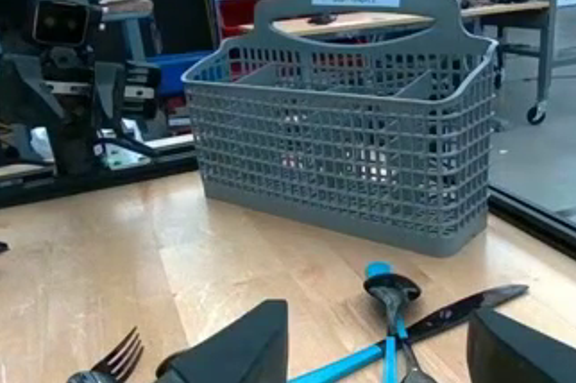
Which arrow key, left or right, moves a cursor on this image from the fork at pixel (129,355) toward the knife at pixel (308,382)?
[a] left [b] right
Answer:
[b]
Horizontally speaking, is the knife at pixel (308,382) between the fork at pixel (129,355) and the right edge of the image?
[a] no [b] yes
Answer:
[b]
